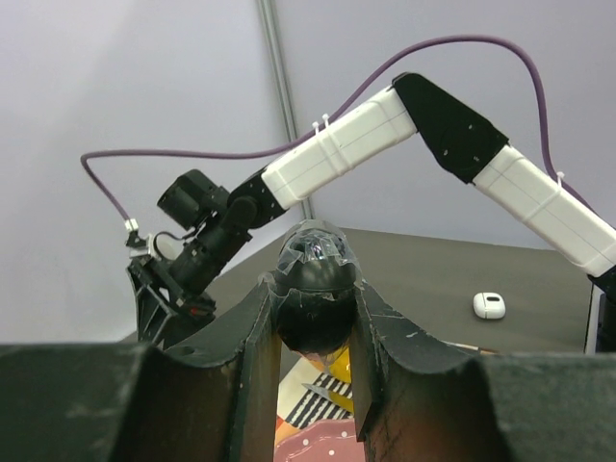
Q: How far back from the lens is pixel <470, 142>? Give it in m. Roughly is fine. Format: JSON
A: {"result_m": 0.37}
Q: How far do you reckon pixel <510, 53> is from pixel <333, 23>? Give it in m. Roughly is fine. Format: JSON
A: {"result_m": 0.40}
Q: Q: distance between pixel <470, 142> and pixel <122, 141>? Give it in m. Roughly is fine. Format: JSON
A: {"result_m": 0.63}
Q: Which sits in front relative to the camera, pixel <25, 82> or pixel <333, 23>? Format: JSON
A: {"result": "pixel <25, 82>"}
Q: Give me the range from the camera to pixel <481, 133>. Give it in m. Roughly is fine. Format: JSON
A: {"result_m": 0.37}
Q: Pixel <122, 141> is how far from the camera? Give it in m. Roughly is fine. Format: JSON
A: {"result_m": 0.71}
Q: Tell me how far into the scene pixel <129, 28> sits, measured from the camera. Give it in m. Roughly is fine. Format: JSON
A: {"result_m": 0.70}
